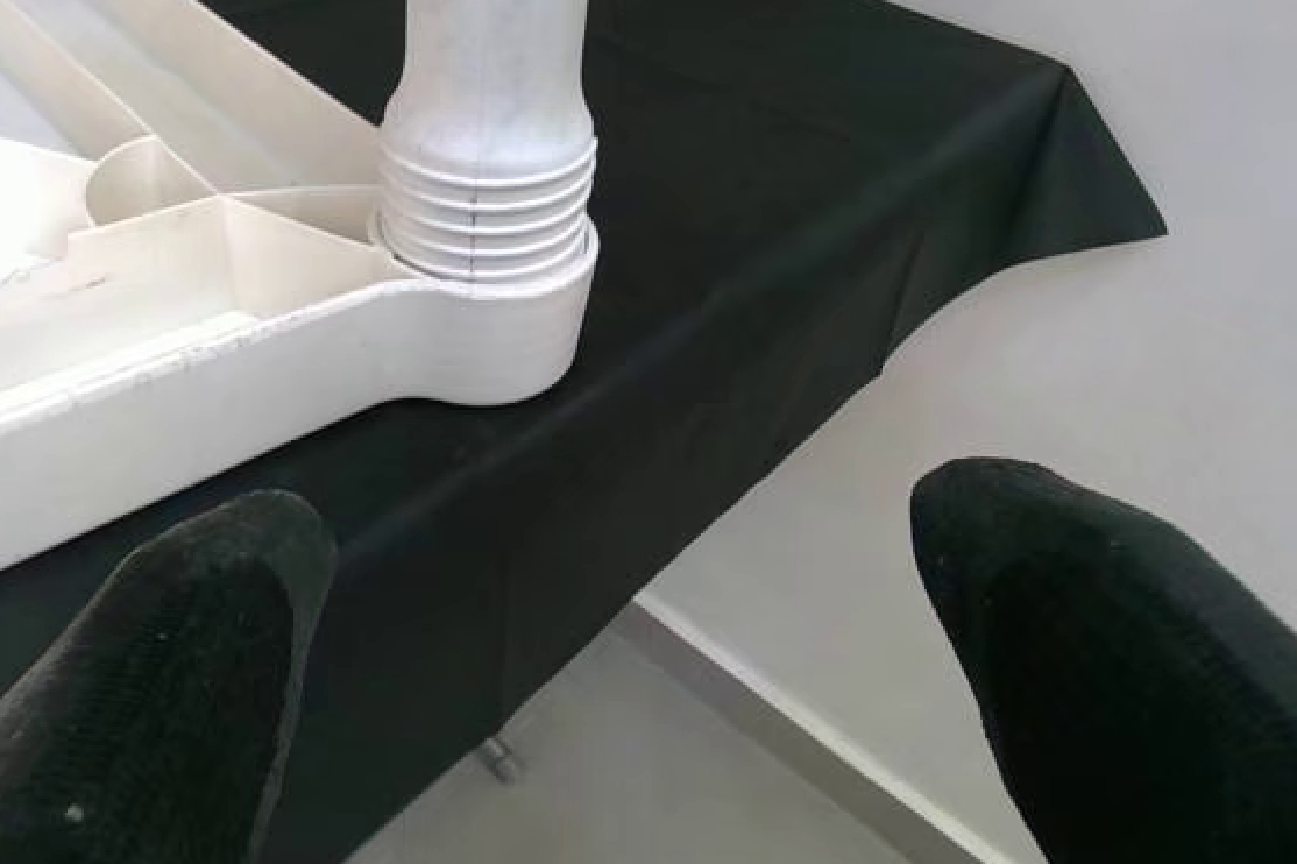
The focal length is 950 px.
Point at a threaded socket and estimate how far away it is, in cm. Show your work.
Pixel: (490, 231)
Edges: (382, 216), (585, 211)
Size in the image = √((585 − 382)² + (216 − 211)²) = 203 px
True size ≈ 4.9 cm
Distance from the camera = focal length × true size ÷ size in the image = 950 × 4.9 ÷ 203 = 22.9 cm
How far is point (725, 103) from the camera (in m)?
0.436
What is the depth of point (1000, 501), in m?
0.089
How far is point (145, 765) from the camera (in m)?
0.062
